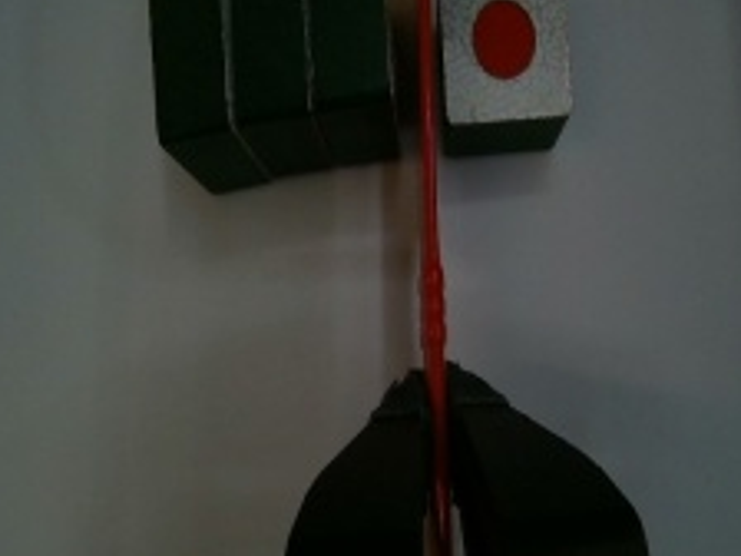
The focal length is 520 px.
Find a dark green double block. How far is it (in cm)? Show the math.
Location: (282, 67)
Opposite edges: (158, 85), (389, 47)
Size in pixels = sqrt((389 - 158)**2 + (85 - 47)**2) = 234 px
Actual size ~ 6.0 cm
Distance = focal length * actual size / size in pixels = 520 * 6.0 / 234 = 13.3 cm
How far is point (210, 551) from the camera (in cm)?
16.6
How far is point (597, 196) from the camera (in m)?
0.169
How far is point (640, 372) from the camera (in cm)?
16.5
